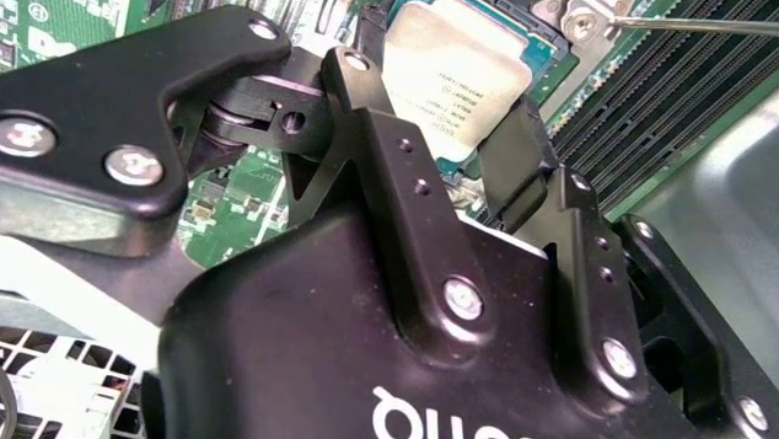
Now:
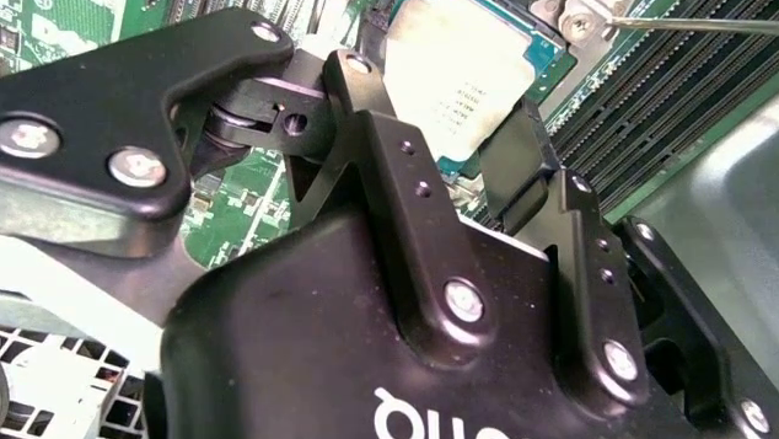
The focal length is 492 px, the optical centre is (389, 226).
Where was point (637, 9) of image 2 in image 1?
[638, 7]
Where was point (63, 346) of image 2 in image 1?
[68, 355]
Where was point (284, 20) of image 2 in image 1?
[285, 26]
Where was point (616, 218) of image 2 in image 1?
[616, 216]
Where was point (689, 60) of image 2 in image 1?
[691, 59]
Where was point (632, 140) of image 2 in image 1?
[634, 138]
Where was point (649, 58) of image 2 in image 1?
[651, 56]
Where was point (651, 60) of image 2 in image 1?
[653, 59]
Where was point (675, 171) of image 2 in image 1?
[677, 167]
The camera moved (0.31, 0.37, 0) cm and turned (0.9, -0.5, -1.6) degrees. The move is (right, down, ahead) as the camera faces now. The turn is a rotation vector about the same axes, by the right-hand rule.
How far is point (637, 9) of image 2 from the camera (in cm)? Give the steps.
Same point in image 1: (638, 7)
Lens distortion: small
Without the rotation = (638, 7) rotated by (-0.9, 0.5, 1.6) degrees = (648, 22)
Shift in y = 22 - 9 = 13 px
Pixels from centre = 22 - 226 = -204 px
Depth = (focal length * move down - pixels from centre * move ahead) / shift = (492 * 0.37 - (-204) * 0) / 13 = (182.04 - 0) / 13 = 182.04 / 13 = 14.0 cm
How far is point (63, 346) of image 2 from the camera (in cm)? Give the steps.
Same point in image 1: (68, 355)
Lens distortion: small
Without the rotation = (68, 355) rotated by (-0.9, 0.5, 1.6) degrees = (69, 354)
Shift in y = 354 - 346 = 8 px, too small to triangulate
Depth by eye ~ 23.6 cm
